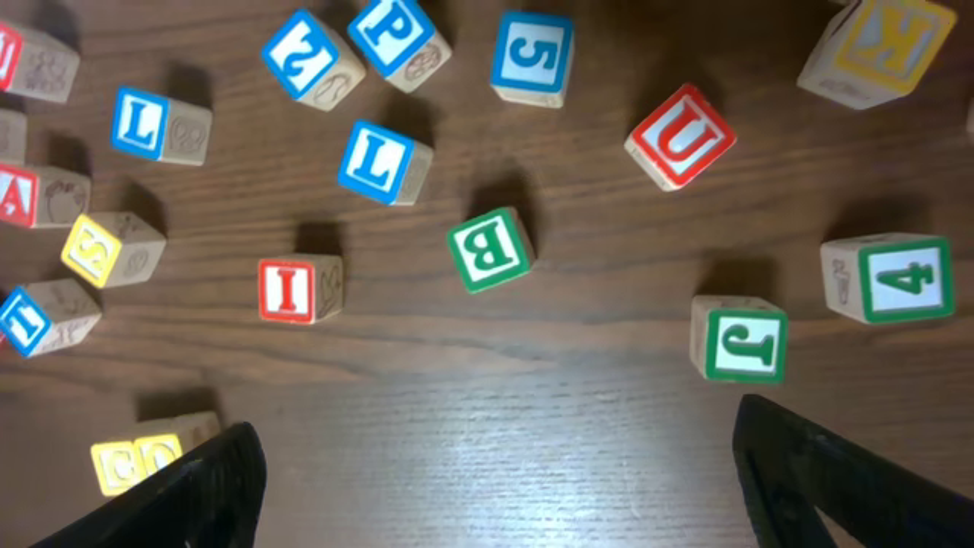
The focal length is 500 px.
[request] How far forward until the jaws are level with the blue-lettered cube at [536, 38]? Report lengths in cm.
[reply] 14.9 centimetres
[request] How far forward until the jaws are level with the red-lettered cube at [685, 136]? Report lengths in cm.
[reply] 12.7 centimetres
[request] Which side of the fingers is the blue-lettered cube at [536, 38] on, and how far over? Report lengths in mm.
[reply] right by 21 millimetres
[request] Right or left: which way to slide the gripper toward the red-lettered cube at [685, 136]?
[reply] right
